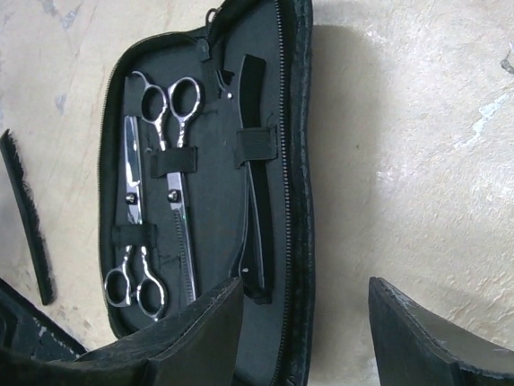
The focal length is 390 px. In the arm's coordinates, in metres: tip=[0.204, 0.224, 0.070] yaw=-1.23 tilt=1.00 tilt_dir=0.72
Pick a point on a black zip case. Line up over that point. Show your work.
Black zip case: at (239, 163)
Going straight down, the gripper lands at: (361, 280)
Error right in the image ≈ -0.052 m
Error up in the image ≈ 0.060 m
Image right, in the arm's axes = (cos(yaw), sin(yaw)) = (cos(-1.23), sin(-1.23)) = (0.334, -0.942)
Image up, in the arm's axes = (-sin(yaw), cos(yaw)) = (0.942, 0.334)
Move = error right * image right + error up * image up = -0.052 * (0.334, -0.942) + 0.060 * (0.942, 0.334) = (0.039, 0.069) m
Goal = tip + move = (0.204, 0.224) + (0.039, 0.069) = (0.243, 0.293) m
Length of the move = sqrt(0.039^2 + 0.069^2) = 0.079 m
Lined up to begin with (within 0.02 m)? 0.079 >= 0.02, so no
